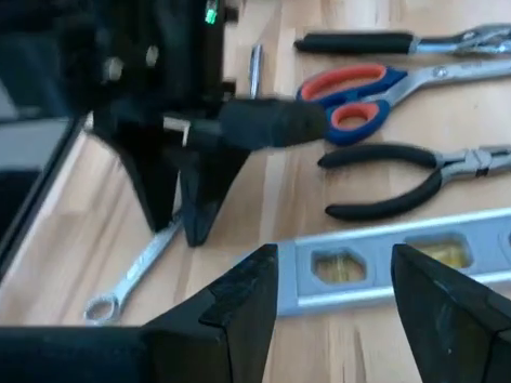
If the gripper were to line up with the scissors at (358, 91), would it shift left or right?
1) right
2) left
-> 1)
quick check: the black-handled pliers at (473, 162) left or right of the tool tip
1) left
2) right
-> 2)
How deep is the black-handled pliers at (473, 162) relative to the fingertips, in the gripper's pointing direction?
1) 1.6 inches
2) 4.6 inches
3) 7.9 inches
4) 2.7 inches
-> 2)
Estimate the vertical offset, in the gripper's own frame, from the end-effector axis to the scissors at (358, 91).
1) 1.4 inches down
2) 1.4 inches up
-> 2)
